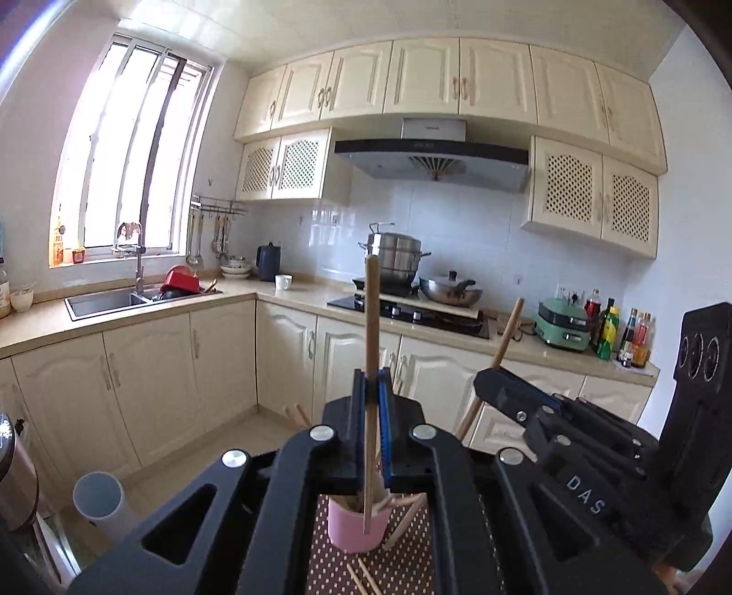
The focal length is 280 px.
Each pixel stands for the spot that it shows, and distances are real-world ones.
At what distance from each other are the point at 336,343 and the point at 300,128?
49.48 inches

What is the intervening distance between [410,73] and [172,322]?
1588mm

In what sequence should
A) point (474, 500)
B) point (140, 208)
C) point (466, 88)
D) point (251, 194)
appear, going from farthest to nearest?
point (251, 194) > point (140, 208) > point (466, 88) > point (474, 500)

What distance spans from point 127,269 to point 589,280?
2.54 meters

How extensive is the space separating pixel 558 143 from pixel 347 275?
58.23 inches

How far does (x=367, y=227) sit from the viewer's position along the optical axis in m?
1.73

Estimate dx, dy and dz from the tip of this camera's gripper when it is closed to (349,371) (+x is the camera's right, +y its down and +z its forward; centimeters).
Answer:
(-8.7, 25.7, 113.2)

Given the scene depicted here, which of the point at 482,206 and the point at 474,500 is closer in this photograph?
the point at 474,500

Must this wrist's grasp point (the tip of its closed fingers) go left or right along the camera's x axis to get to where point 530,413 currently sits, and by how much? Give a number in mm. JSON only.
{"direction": "right", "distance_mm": 76}

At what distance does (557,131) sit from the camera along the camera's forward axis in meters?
0.85

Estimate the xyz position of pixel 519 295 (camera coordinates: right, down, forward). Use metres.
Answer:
(0.840, -0.066, 1.420)

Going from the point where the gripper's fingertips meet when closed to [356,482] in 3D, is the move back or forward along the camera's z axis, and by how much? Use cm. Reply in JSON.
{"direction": "back", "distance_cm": 6.4}

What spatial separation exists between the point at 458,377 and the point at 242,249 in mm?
1686

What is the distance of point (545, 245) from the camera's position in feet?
4.32

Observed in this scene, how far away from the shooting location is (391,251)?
1311 mm

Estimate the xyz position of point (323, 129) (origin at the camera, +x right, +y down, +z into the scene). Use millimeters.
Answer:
(-264, -1031, 1395)

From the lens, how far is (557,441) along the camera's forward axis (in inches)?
3.40

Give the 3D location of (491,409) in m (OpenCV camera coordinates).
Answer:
(0.503, 0.421, 1.029)

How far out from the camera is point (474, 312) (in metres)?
1.16

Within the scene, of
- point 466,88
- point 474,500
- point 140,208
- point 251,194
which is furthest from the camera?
point 251,194

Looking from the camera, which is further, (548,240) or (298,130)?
(298,130)

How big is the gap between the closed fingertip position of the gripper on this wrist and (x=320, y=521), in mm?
346

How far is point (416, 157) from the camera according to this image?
1.16m

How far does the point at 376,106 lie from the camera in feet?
3.76

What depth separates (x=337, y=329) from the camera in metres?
1.25

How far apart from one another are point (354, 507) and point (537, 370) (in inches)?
36.95
